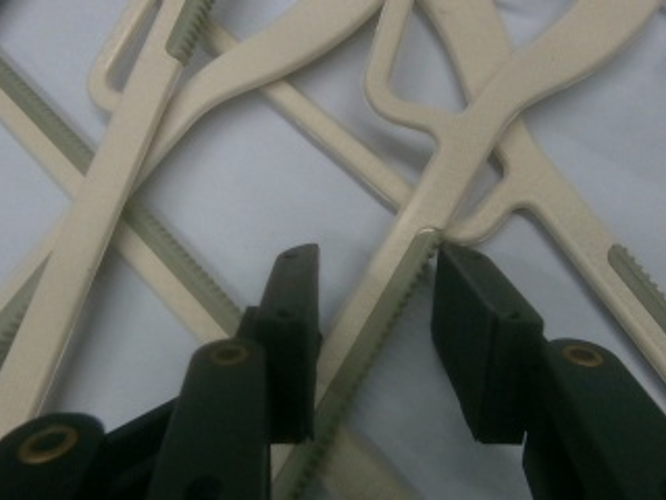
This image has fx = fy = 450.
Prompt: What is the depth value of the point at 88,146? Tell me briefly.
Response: Along the camera's viewing axis, the point at 88,146 is 12.7 centimetres out.

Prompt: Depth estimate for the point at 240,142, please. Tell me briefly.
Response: From the lens, the point at 240,142 is about 12.4 centimetres away.

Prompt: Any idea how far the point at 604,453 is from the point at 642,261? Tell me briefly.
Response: The straight-line distance between the point at 604,453 and the point at 642,261 is 7.7 centimetres.

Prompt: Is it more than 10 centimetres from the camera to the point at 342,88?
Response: yes

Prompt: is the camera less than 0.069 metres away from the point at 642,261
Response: no

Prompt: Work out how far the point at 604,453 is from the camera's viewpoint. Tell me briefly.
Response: From where the picture was taken, the point at 604,453 is about 4.9 centimetres away.

